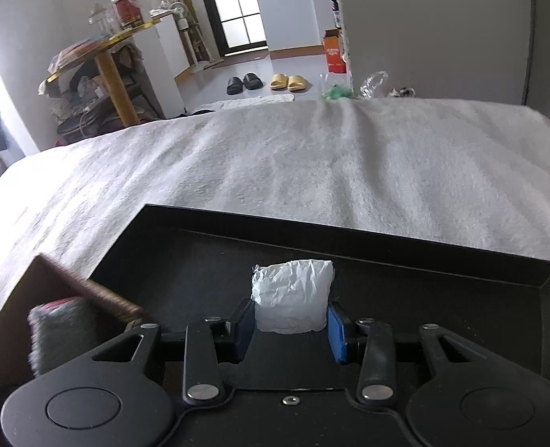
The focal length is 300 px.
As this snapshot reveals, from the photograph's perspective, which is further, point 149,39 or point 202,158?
point 149,39

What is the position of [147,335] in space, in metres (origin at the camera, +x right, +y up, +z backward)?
(-0.040, -0.034, -0.081)

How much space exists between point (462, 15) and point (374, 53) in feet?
1.525

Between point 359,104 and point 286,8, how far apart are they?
86.39 inches

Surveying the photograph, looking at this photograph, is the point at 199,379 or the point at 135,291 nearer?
the point at 199,379

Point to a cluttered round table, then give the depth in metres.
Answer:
(100, 48), 0.738 metres

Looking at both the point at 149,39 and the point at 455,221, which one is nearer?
the point at 455,221

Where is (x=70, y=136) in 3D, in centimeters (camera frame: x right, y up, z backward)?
(-108.0, 46.6, -124.2)

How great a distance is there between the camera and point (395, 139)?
0.355 metres

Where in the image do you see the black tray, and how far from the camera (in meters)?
(402, 275), 0.209 meters

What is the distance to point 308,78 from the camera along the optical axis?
1780 mm

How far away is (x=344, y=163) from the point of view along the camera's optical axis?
345 mm

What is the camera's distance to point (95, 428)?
0.039 meters

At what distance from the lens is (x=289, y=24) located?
208.1cm

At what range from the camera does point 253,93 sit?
1.802 m

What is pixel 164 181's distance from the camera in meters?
0.418

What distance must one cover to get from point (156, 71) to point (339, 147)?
1.589 m

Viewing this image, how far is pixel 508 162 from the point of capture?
0.271 m

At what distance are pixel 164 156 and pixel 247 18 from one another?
2.825 m
